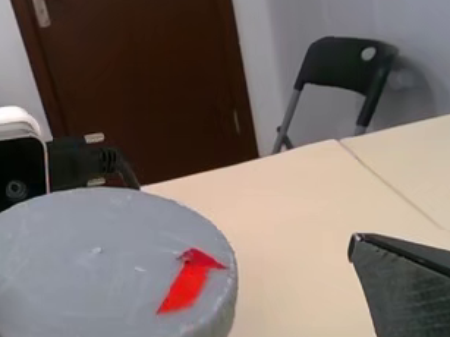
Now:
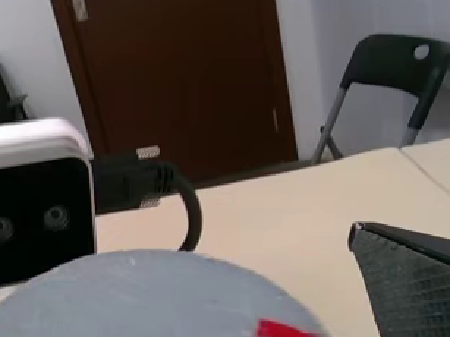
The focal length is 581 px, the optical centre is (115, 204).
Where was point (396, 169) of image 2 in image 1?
[334, 158]
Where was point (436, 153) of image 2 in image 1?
[371, 142]
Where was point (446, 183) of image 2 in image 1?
[381, 171]
